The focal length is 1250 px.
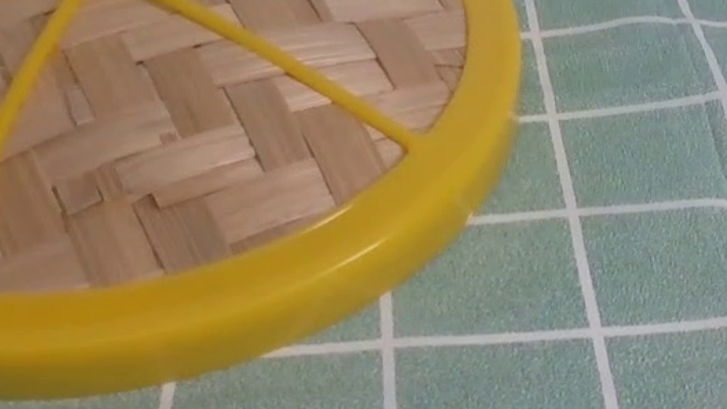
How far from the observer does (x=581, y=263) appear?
0.983ft

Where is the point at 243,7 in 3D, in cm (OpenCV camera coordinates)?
(-3.1, -5.1, 32.7)

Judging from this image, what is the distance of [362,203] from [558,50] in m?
0.103

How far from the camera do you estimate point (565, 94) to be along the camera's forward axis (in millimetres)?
347

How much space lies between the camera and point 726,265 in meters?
0.296

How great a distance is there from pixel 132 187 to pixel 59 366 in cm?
4.4

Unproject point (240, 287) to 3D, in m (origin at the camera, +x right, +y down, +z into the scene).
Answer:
(-0.027, 0.018, 0.274)

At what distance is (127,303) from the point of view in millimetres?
272

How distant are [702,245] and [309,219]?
3.82 inches

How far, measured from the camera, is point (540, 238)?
0.306 metres

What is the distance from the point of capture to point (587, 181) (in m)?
0.320

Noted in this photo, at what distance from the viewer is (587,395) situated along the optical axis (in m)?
0.270

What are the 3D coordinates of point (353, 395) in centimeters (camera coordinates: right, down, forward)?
(-0.2, 4.2, 27.5)

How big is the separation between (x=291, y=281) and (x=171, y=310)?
1.03 inches

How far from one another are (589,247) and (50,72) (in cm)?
13.8

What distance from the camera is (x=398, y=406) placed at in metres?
0.271

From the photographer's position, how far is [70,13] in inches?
12.65

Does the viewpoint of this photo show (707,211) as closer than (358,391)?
No

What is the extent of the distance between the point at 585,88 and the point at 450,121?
58mm

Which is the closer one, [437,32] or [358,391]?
[358,391]

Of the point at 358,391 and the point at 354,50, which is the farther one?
the point at 354,50
